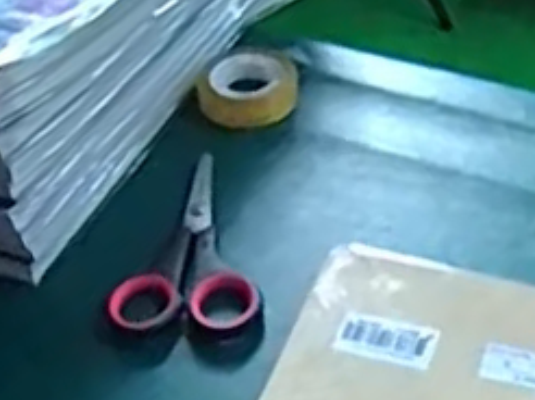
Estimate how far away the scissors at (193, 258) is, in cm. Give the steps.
Opposite edges: (208, 152), (209, 342)
Physical span across the view ~ 8.1 cm
Span in the image = sqrt((209 - 208)**2 + (342 - 152)**2) = 190 px
Focal length ~ 1210 px
Distance from the camera = focal length * physical span / span in the image = 1210 * 8.1 / 190 = 51.6 cm
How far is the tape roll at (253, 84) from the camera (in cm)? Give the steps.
Opposite edges: (195, 89), (299, 89)
Physical span across the view ~ 5.0 cm
Span in the image = 299 - 195 = 104 px
Distance from the camera = focal length * physical span / span in the image = 1210 * 5.0 / 104 = 58.2 cm
